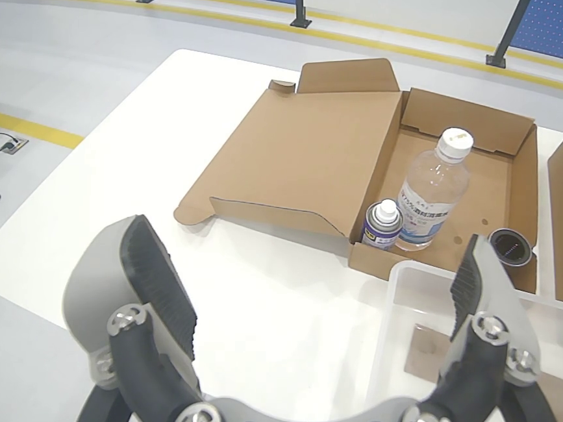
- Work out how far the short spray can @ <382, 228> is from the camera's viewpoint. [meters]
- It's 0.343 m away.
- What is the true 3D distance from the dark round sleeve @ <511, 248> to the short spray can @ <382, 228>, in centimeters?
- Just about 16.1 cm.
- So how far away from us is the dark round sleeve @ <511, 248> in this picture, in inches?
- Maybe 14.3 in.
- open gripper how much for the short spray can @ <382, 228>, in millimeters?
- I'd put it at 40 mm.
